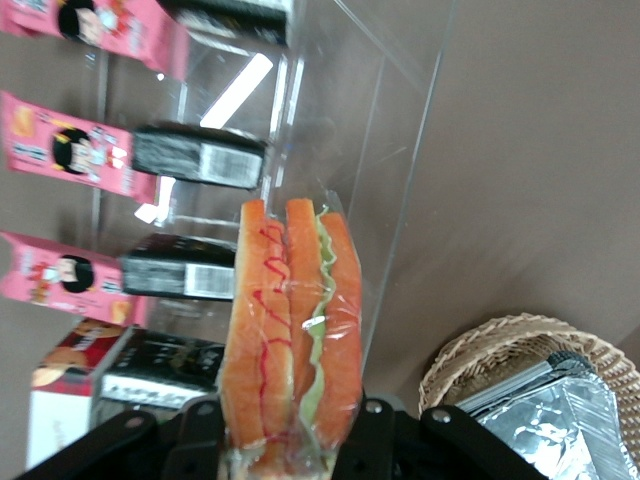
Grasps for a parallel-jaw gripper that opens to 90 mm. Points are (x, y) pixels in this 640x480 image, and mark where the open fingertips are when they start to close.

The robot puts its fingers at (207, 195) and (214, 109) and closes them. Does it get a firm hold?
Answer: Yes

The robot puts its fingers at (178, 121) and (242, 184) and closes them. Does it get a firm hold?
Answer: No

